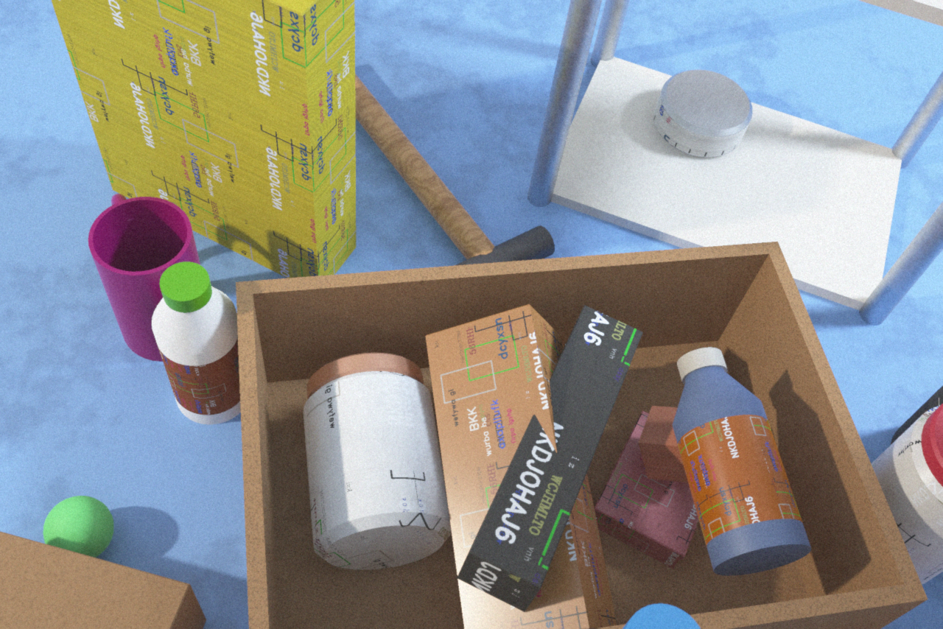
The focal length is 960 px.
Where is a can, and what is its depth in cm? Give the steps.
Location: (702, 113)
Edge pixels: (658, 98), (746, 128)
Span in pixels = √((746 - 658)² + (128 - 98)²) = 93 px
True span ≈ 8.3 cm
Depth = focal length × true span / span in pixels = 960 × 8.3 / 93 = 85.7 cm
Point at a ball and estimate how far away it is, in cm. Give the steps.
Location: (79, 526)
Edge pixels: (48, 514), (112, 532)
Span in pixels = √((112 - 48)² + (532 - 514)²) = 66 px
True span ≈ 4.1 cm
Depth = focal length × true span / span in pixels = 960 × 4.1 / 66 = 59.6 cm
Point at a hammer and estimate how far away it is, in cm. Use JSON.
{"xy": [440, 194], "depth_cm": 80.8}
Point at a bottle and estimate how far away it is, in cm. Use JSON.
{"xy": [198, 344], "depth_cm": 61.5}
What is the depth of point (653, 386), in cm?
75.1
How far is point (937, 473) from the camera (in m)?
0.576
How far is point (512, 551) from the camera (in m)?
0.544
